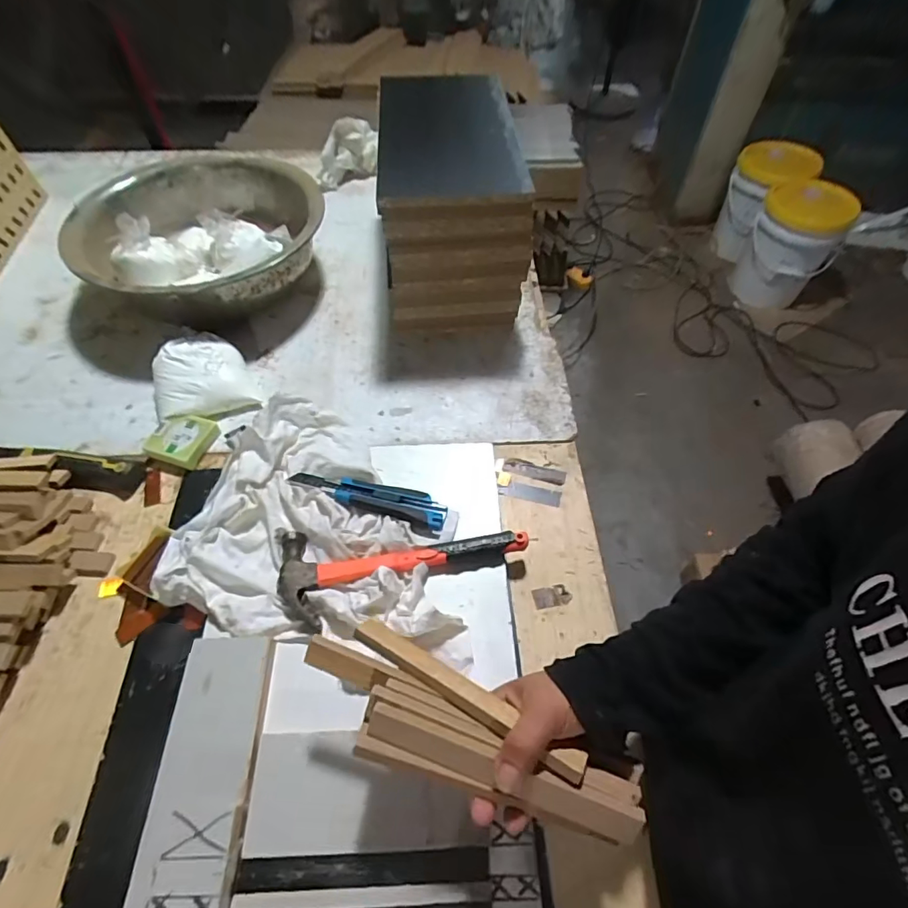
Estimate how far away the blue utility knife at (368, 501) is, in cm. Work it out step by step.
Edge pixels: (297, 473), (446, 519)
Real size parallel to the image plane ≈ 17.3 cm
Apparent size = √((446 − 297)² + (519 − 473)²) = 156 px
Focal length ≈ 490 px
Distance from the camera = focal length × real size ÷ apparent size = 490 × 17.3 ÷ 156 = 54.3 cm
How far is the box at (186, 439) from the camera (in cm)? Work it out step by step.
Edge pixels: (145, 442), (214, 442)
Real size parallel to the image plane ≈ 8.7 cm
Apparent size = 214 − 145 = 69 px
Distance from the camera = focal length × real size ÷ apparent size = 490 × 8.7 ÷ 69 = 61.8 cm
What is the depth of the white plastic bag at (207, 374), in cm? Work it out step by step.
Edge pixels: (152, 380), (258, 381)
Real size parallel to the image plane ≈ 14.1 cm
Apparent size = √((258 − 152)² + (381 − 380)²) = 106 px
Distance from the camera = focal length × real size ÷ apparent size = 490 × 14.1 ÷ 106 = 65.2 cm
